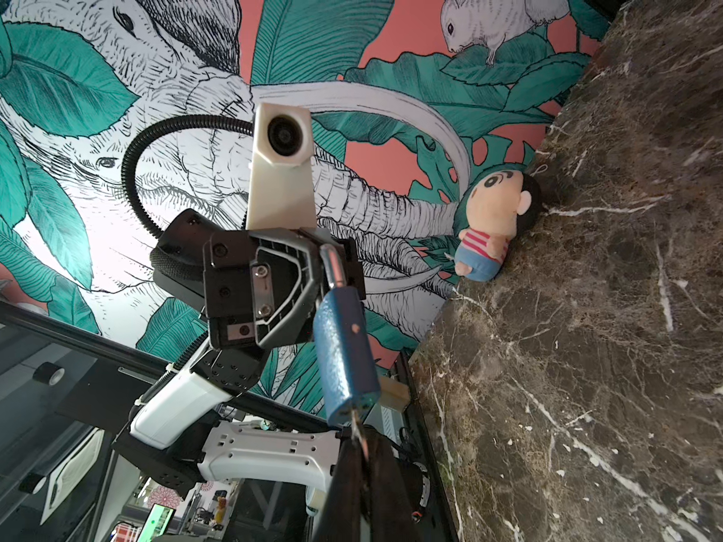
[request] Depth ordering question: the thin key located at [358, 428] in front of the surface at [716, 461] relative to the camera?
A. Yes
B. No
[reply] A. Yes
[request] Is distance camera to the surface at [476, 297] smaller than 0.23m?
A. No
B. Yes
[reply] A. No
[request] What's the camera depth reading for the surface at [485, 162]?
A. 0.62m
B. 0.30m
[reply] A. 0.62m
[request] Please report the distance between the lens and the surface at [447, 172].
A. 2.20m
B. 1.44m
C. 0.62m
D. 0.95m
[reply] C. 0.62m
